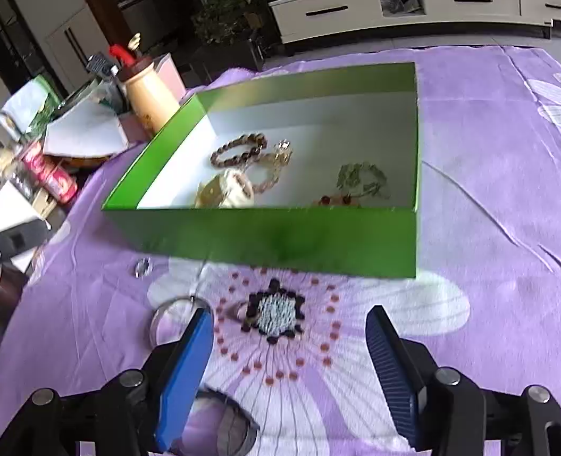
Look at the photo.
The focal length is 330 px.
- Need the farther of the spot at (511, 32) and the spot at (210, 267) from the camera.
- The spot at (511, 32).
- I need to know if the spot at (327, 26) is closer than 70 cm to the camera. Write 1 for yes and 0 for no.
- 0
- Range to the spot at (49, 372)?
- Roughly 26.4 cm.
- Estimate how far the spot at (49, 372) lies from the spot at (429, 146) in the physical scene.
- Roughly 46.7 cm.
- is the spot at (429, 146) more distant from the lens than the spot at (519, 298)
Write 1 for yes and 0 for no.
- 1
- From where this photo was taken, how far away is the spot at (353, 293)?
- Roughly 22.6 cm.
